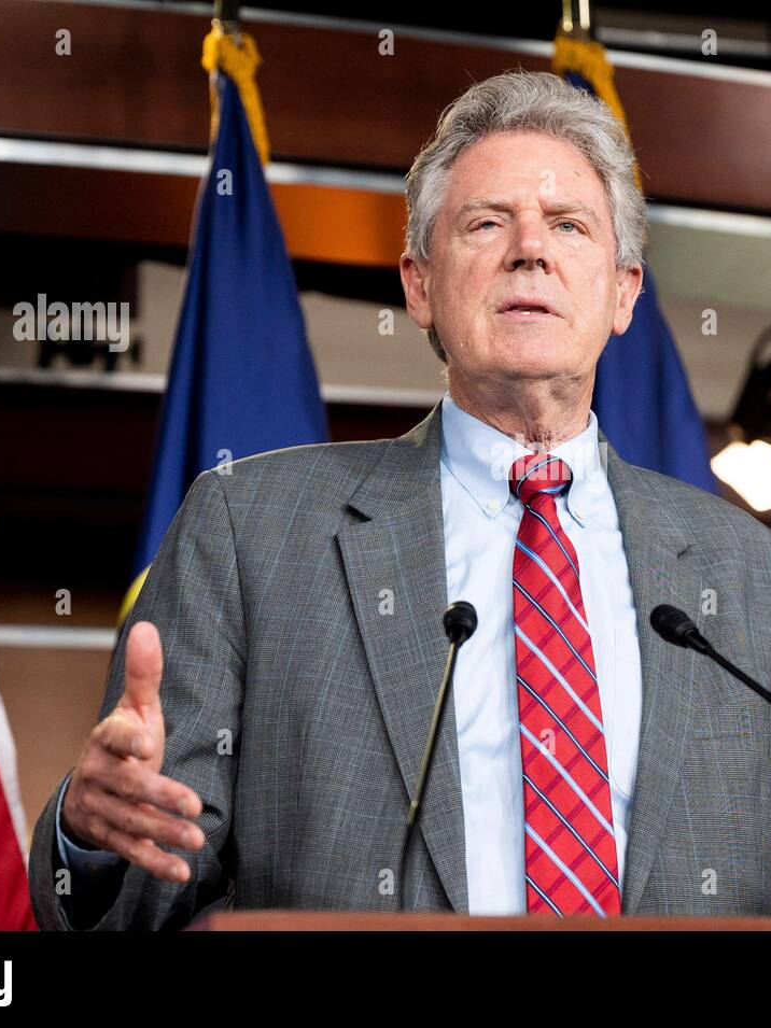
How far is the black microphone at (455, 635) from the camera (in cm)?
159.9
